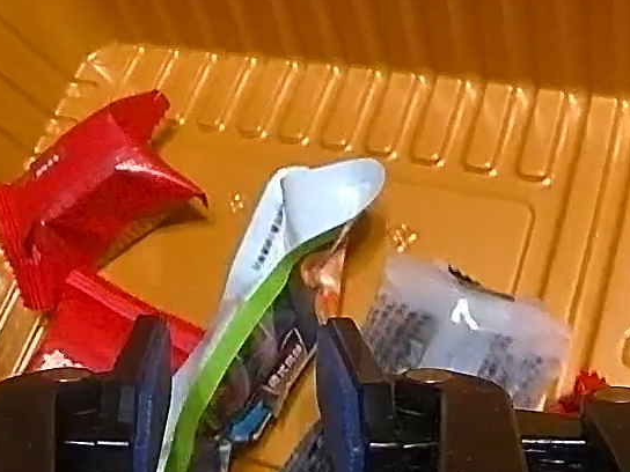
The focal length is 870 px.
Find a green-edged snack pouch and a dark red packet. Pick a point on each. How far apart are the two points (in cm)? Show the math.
Green-edged snack pouch: pixel (234, 382), depth ≈ 19.5 cm
Dark red packet: pixel (100, 184), depth ≈ 24.2 cm
Offset in the image plane ≈ 5.8 cm
Depth offset = 24.2 - 19.5 = 4.7 cm
Distance = sqrt(offset in the image plane^2 + depth offset^2) = sqrt(5.8^2 + 4.7^2) = 7.5 cm
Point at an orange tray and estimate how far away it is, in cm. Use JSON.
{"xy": [594, 68], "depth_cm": 22.4}
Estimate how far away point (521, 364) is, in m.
0.181
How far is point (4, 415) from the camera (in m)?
0.084
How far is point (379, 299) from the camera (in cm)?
20.4
